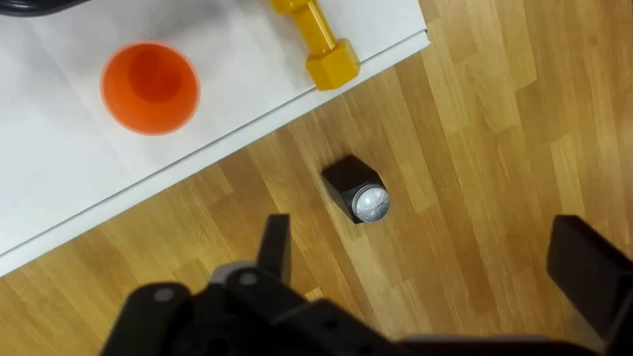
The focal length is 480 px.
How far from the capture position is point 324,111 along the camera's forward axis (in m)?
0.412

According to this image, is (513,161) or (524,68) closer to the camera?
(524,68)

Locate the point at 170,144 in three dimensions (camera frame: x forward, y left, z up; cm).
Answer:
(27.2, 8.2, 1.9)

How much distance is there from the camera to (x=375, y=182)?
1.244 feet

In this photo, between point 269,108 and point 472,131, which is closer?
point 269,108

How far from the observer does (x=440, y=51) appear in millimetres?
424

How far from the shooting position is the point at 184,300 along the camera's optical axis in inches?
4.25

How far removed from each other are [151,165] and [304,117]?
16.4 centimetres

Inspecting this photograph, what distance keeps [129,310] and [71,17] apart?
7.53 inches

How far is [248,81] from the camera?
272 millimetres

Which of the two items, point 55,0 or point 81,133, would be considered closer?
point 55,0

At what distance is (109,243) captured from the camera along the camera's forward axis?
0.396 meters

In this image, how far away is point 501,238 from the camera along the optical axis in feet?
1.725

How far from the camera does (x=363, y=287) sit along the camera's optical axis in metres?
0.493

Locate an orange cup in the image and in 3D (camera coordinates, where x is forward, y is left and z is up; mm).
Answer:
(151, 91), at (259, 88, 46)

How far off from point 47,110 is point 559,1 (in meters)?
0.434

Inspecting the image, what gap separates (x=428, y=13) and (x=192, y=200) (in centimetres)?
25.7

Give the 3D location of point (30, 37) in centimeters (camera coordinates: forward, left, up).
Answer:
(23.9, 14.0, 6.9)
